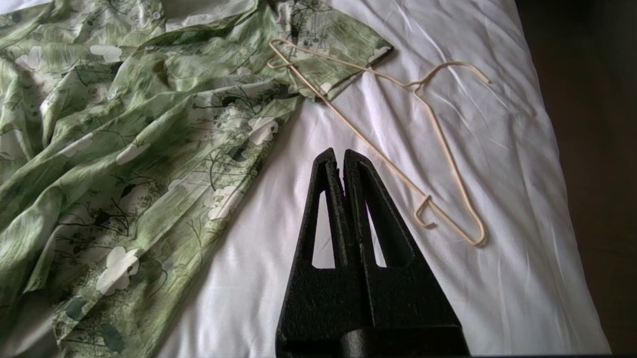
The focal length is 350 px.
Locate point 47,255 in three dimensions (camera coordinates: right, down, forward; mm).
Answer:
(-255, 72, 320)

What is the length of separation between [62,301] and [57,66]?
0.377 m

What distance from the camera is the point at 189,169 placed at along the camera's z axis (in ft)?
1.319

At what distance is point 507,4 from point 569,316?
0.531 meters

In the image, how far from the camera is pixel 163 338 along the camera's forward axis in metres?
0.309

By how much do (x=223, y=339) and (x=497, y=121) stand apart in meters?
0.406

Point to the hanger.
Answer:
(400, 141)

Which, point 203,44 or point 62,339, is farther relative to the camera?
point 203,44

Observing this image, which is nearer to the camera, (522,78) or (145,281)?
(145,281)

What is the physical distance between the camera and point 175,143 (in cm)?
42.3

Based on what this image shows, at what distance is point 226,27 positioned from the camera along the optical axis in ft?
1.775

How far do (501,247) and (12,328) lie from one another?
460mm

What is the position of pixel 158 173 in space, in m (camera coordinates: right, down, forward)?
(-0.183, -0.006, 0.394)

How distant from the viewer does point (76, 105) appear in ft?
1.494

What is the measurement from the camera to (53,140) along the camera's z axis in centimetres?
38.6

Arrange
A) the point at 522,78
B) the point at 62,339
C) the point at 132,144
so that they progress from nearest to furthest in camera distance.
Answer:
the point at 62,339 < the point at 132,144 < the point at 522,78

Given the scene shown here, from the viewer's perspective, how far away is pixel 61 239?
33.3 centimetres

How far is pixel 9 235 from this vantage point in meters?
0.320
